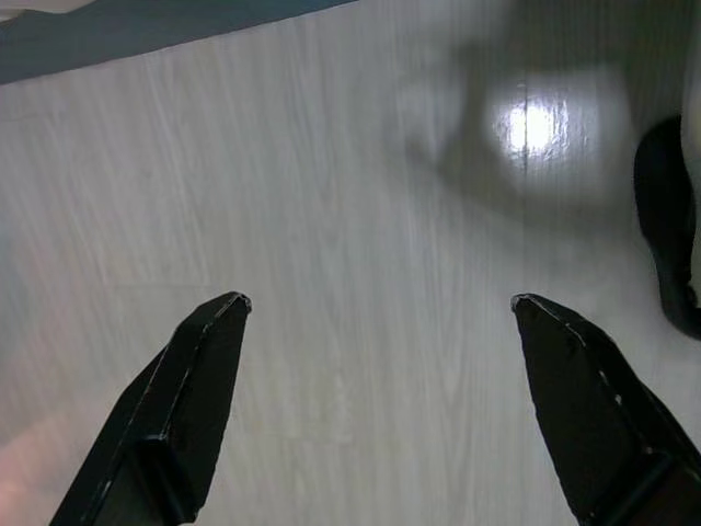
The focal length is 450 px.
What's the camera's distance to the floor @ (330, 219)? roughly 53.7 centimetres
